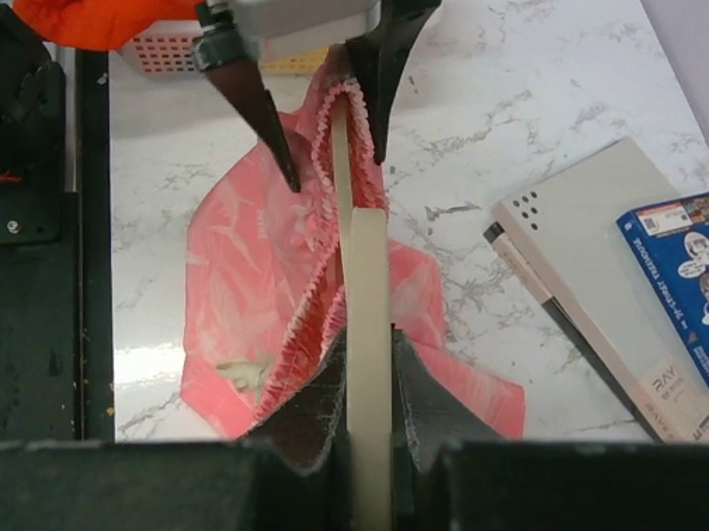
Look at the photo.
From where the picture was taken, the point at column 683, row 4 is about 69.5 cm away.
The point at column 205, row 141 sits 56.7 cm from the camera.
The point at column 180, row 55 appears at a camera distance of 54.9 cm.
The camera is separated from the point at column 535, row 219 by 54.6 cm.
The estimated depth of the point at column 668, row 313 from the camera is 53.6 cm.
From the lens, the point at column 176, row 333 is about 48.7 cm away.
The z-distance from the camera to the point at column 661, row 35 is 73.3 cm.
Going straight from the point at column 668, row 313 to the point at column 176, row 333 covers 47.6 cm.
